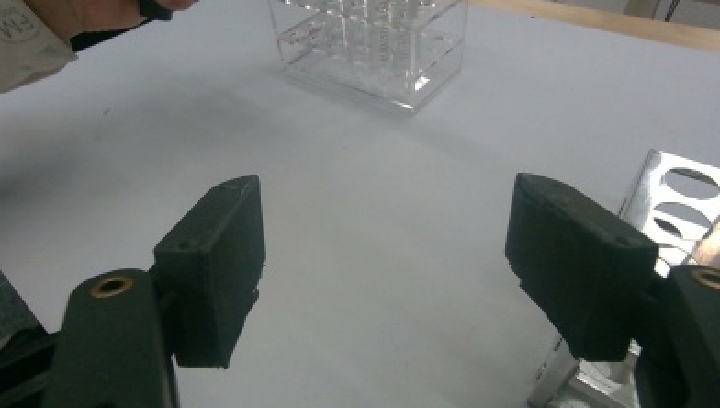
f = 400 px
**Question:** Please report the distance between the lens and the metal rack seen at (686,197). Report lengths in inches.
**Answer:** 6.0 inches from the camera.

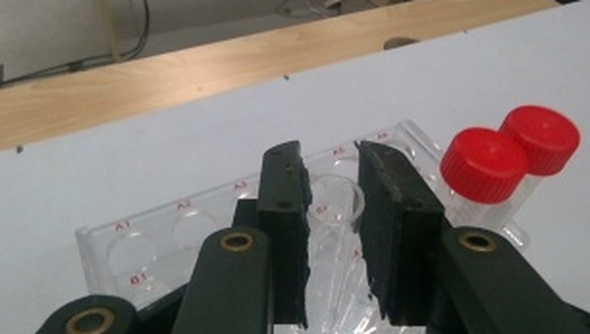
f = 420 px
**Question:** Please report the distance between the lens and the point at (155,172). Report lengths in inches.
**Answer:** 10.6 inches from the camera.

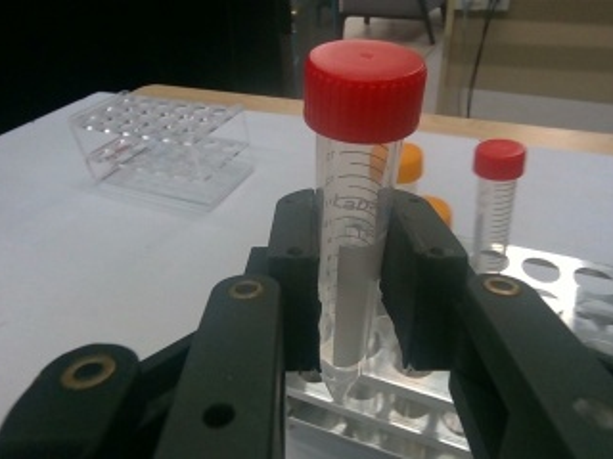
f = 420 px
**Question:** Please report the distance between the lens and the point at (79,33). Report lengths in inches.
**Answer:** 44.4 inches from the camera.

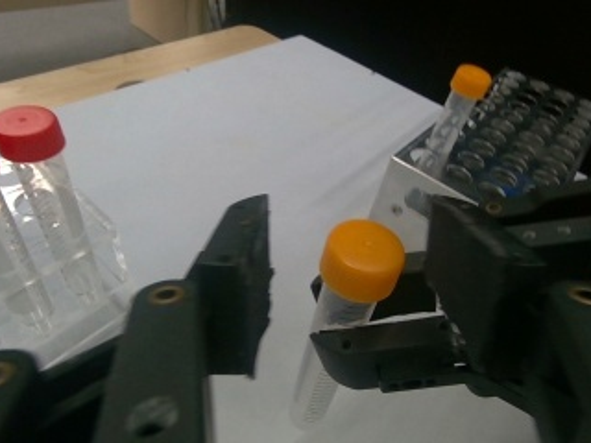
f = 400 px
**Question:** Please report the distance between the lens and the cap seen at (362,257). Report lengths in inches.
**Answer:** 4.1 inches from the camera.

